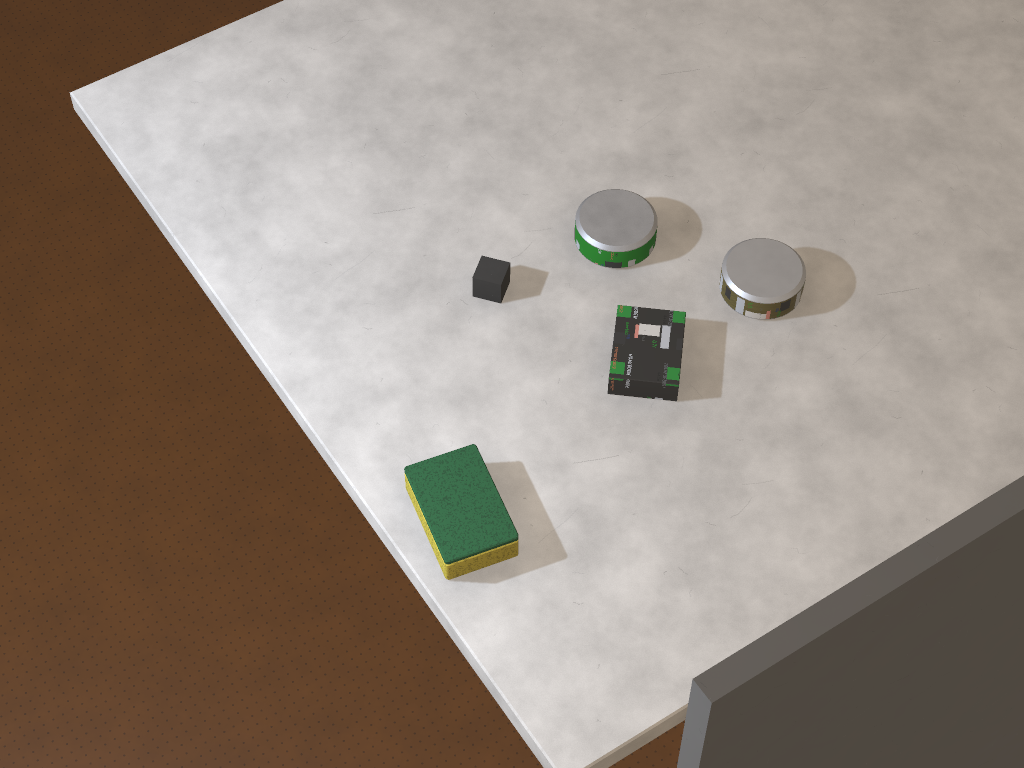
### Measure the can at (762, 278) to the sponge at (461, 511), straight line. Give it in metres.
0.41 m

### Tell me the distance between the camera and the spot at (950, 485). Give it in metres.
1.77 m

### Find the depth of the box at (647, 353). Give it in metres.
1.82 m

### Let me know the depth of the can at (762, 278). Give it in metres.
1.87 m

